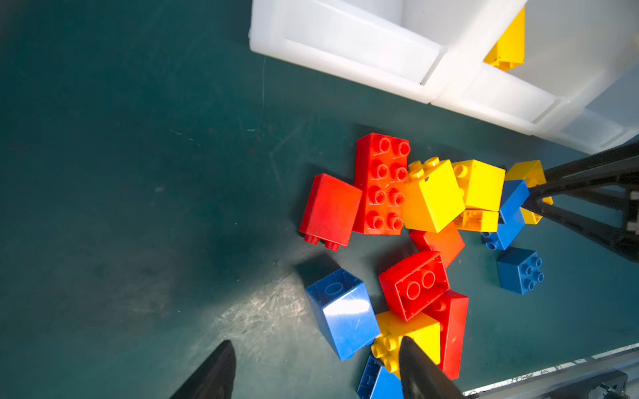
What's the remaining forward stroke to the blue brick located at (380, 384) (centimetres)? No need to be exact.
Approx. 4 centimetres.
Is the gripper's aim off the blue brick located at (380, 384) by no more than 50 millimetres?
no
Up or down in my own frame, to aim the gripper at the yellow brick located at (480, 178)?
It's up.
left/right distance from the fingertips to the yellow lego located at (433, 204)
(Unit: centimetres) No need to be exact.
It comes to 9 centimetres right.
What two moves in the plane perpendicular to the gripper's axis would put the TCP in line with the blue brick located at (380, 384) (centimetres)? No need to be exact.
Go 5 centimetres right and 10 centimetres down.
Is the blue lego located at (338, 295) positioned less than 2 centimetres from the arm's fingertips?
no
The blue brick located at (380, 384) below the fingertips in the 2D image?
Yes.
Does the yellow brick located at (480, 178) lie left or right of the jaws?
That's right.
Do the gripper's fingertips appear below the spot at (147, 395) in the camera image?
No.
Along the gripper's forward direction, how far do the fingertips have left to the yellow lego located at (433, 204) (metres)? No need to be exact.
0.08 metres ahead.
